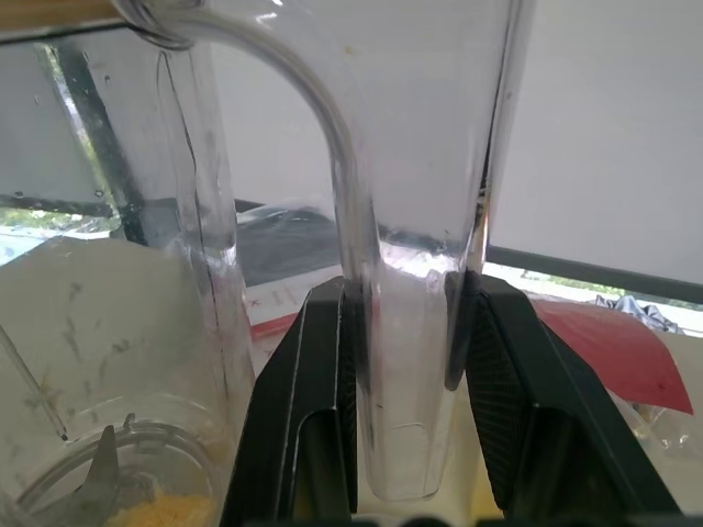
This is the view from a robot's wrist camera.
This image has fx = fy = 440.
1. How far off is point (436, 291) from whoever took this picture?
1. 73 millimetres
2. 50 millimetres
1.
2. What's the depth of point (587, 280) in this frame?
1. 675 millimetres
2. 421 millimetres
1.
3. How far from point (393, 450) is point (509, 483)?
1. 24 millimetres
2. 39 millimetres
2.
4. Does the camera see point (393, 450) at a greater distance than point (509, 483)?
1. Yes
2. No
1.
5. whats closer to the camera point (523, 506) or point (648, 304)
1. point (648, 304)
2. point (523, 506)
2.
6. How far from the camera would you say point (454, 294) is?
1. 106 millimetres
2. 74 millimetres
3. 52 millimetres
2.
